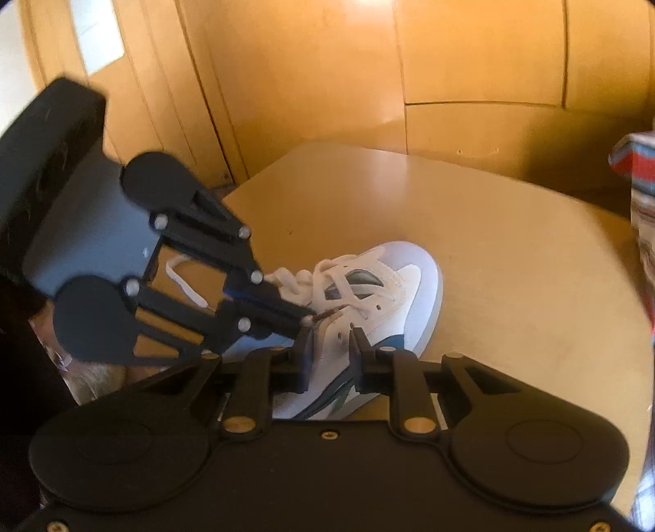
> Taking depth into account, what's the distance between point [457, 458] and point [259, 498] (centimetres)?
3.8 centimetres
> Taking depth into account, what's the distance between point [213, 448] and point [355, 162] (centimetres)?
52.4 centimetres
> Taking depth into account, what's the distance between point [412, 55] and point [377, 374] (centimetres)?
57.5 centimetres
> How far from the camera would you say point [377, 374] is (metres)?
0.100 metres
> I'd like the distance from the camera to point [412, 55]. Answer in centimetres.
43.7 centimetres
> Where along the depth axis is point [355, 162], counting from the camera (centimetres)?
51.2 centimetres
